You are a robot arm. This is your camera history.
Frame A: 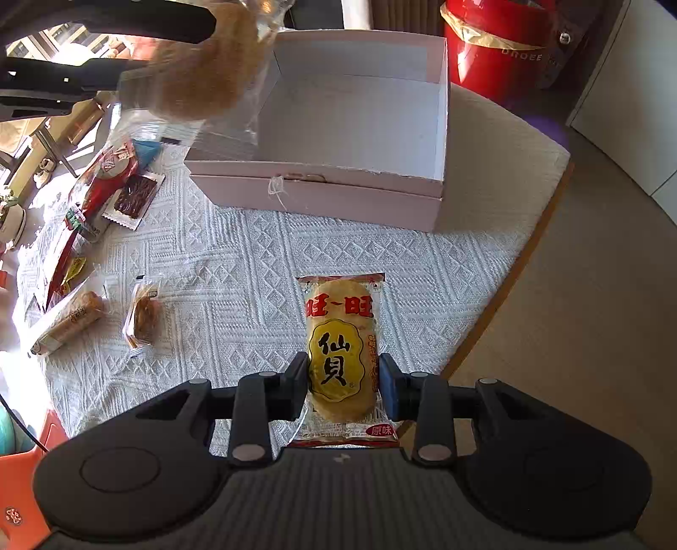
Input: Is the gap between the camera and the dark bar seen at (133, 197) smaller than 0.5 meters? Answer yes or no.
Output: Yes.
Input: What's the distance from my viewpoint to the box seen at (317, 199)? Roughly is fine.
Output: 0.23 meters.
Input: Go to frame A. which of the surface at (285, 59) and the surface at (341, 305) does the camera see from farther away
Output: The surface at (285, 59).
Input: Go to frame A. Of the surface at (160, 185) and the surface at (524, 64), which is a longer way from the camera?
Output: The surface at (524, 64).
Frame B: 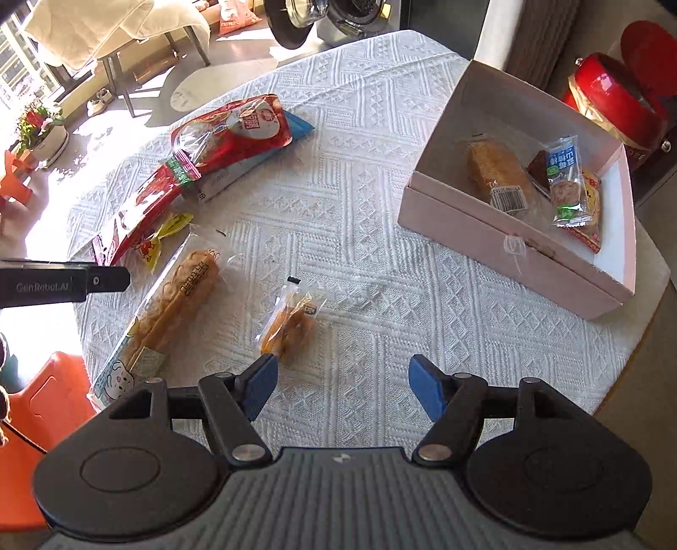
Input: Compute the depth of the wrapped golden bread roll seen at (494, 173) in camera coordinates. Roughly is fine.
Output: 0.23 meters.
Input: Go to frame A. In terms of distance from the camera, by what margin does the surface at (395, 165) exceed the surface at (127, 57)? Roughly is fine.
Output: 0.16 meters.
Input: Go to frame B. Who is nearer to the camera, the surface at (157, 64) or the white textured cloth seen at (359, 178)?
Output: The white textured cloth seen at (359, 178).
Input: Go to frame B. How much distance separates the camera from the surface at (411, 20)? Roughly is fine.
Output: 0.77 meters.
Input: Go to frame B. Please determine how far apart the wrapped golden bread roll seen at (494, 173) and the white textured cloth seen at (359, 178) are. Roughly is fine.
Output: 0.12 meters.
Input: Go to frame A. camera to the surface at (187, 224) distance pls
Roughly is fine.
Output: 0.28 meters.
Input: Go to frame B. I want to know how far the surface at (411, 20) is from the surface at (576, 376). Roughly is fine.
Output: 1.12 meters.
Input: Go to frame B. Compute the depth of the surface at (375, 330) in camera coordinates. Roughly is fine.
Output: 0.23 meters.
